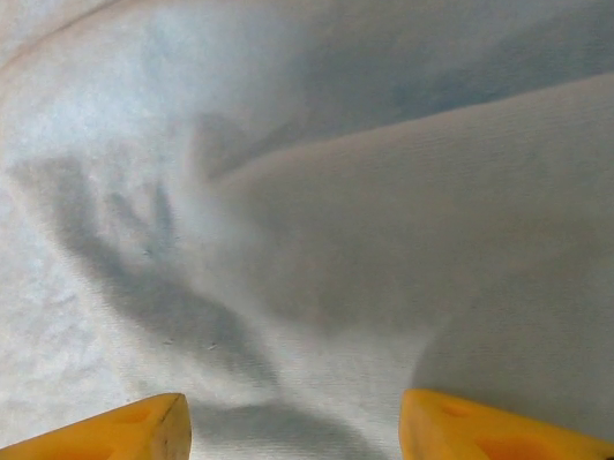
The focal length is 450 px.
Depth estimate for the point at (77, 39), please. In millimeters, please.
Close to 135 millimeters.
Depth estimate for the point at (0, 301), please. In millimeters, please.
Close to 162 millimeters.
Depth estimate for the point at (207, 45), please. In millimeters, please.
Close to 114 millimeters.
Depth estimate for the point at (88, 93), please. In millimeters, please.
Close to 134 millimeters.
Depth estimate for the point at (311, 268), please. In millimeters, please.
Close to 106 millimeters.
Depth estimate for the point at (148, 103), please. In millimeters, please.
Close to 124 millimeters.
